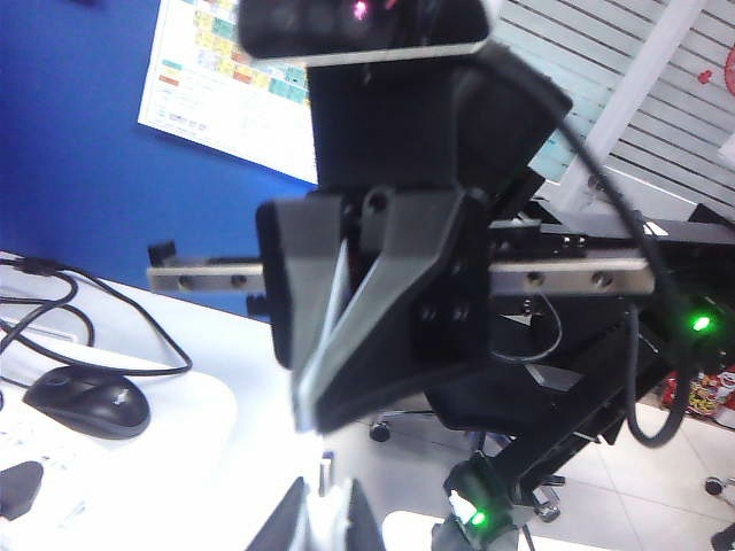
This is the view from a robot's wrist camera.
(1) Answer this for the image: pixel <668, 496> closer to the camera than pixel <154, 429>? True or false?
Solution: False
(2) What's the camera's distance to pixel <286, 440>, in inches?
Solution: 25
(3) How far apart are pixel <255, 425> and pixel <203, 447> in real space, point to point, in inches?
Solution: 5
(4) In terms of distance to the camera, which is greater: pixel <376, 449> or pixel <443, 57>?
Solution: pixel <376, 449>
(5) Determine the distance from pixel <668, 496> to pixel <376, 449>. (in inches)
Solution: 48
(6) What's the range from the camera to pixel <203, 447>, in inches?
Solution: 20
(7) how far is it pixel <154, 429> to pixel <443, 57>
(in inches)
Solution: 19
